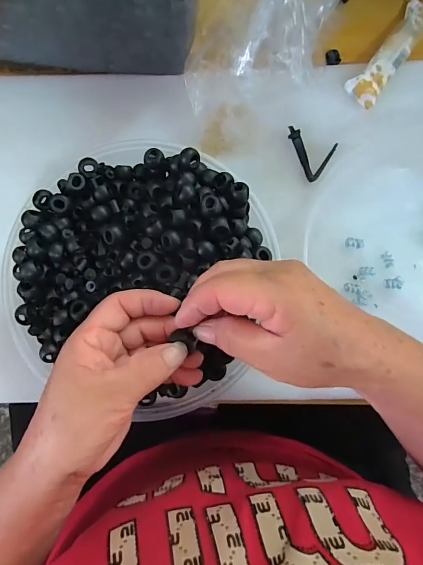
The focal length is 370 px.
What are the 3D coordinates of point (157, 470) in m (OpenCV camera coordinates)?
(-0.053, 0.180, 0.373)

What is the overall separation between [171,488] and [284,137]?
1.012 feet

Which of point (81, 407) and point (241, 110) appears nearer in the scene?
point (81, 407)

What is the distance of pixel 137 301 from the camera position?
0.777ft

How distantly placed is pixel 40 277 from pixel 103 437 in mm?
153

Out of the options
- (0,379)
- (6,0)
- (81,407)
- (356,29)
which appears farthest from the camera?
(356,29)

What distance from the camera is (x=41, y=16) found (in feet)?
0.906

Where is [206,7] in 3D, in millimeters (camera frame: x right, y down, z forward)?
(-5, -319, 398)

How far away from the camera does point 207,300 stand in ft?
0.682

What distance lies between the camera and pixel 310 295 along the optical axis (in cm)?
19.7

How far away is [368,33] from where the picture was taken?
0.379m

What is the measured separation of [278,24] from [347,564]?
0.366 m

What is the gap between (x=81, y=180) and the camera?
0.296m

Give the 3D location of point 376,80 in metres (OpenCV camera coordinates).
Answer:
(0.159, -0.196, 0.349)

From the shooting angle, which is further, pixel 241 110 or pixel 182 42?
pixel 241 110

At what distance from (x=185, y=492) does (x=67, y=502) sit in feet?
0.239

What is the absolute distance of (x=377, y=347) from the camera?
0.209 meters

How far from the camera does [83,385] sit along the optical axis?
0.208 meters

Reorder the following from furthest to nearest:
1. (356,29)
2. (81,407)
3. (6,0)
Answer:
(356,29) → (6,0) → (81,407)

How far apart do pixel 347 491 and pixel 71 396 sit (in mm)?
184

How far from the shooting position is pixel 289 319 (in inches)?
7.76

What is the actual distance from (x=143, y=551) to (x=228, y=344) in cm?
11.9

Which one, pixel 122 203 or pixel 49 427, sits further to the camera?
pixel 122 203
